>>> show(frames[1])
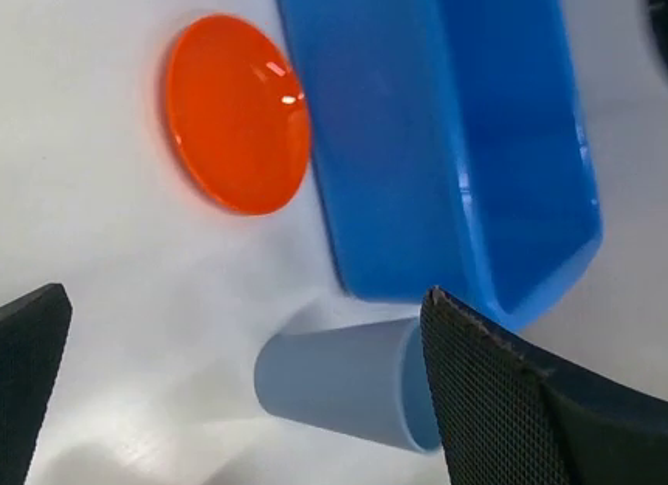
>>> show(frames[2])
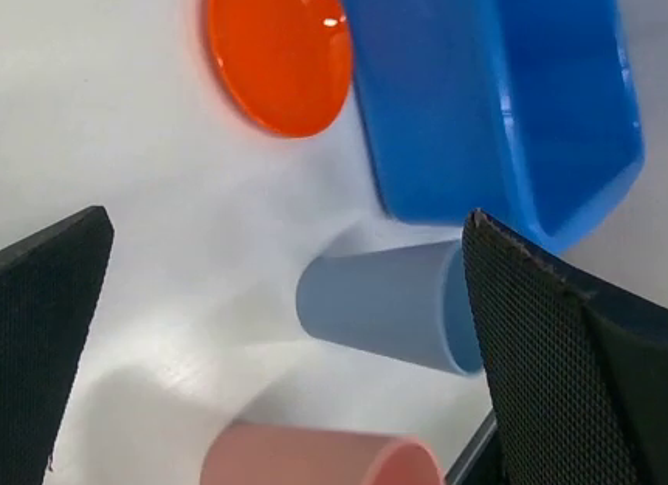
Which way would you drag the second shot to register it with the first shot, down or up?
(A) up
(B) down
B
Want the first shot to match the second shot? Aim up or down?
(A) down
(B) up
A
